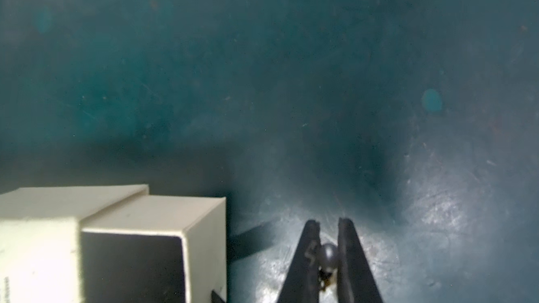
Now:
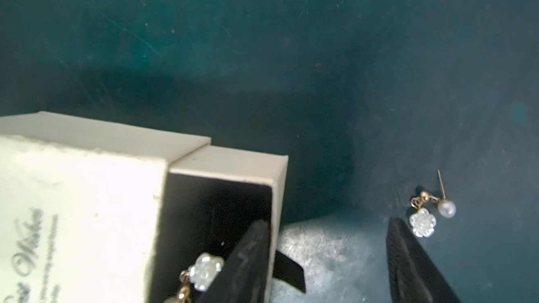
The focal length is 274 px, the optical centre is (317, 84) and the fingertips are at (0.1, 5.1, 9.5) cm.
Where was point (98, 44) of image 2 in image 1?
[52, 122]
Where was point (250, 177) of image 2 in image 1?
[162, 231]
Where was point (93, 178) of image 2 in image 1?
[26, 243]
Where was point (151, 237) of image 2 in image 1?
[75, 286]
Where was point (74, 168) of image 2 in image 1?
[11, 236]
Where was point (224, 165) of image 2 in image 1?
[150, 218]
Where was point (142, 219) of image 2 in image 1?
[65, 272]
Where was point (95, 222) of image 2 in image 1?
[34, 279]
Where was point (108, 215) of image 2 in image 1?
[42, 272]
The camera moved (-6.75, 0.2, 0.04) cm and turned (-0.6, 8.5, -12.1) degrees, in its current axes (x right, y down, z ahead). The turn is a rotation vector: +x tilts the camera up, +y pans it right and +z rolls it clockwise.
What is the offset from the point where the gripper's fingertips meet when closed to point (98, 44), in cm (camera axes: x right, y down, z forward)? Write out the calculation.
Match in image 1: (52, 122)
Lens distortion: small
Without the rotation = (52, 122) rotated by (0.6, -8.5, 12.1) degrees = (-43, 54)
Shift in x = -43 - 98 = -141 px
Pixels from centre = -43 - 317 = -360 px
Depth = (focal length * move right - pixels from centre * move ahead) / shift = (274 * (-6.75) - (-360) * 0.04) / (-141) = (-1849.5 - (-14.4)) / (-141) = -1835.1 / (-141) = 13.0 cm
Right of the camera = (x - centre x) * depth / focal length = (98 - 317) * 13.0 / 274 = -10.4 cm
Down from the camera = (y - centre y) * depth / focal length = (44 - 84) * 13.0 / 274 = -1.9 cm
Offset = (right, down, depth) - fingertips = (-10.4, -1.9, 13.0) - (0.1, 5.1, 9.5) = (-10.5, -7.0, 3.5) cm
Is that point where the fingertips would close? no
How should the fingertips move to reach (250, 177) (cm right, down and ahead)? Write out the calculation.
Match in image 1: (162, 231)
Lens distortion: small
Without the rotation = (162, 231) rotated by (0.6, -8.5, 12.1) degrees = (73, 200)
Shift in x = 73 - 250 = -177 px
Pixels from centre = 73 - 317 = -244 px
Depth = (focal length * move right - pixels from centre * move ahead) / shift = (274 * (-6.75) - (-244) * 0.04) / (-177) = (-1849.5 - (-9.76)) / (-177) = -1839.74 / (-177) = 10.4 cm
Right of the camera ≈ -2.6 cm
Down from the camera ≈ 3.3 cm
Offset = (right, down, depth) - fingertips = (-2.6, 3.3, 10.4) - (0.1, 5.1, 9.5) = (-2.7, -1.8, 0.9) cm
Is that point where the fingertips would close? no
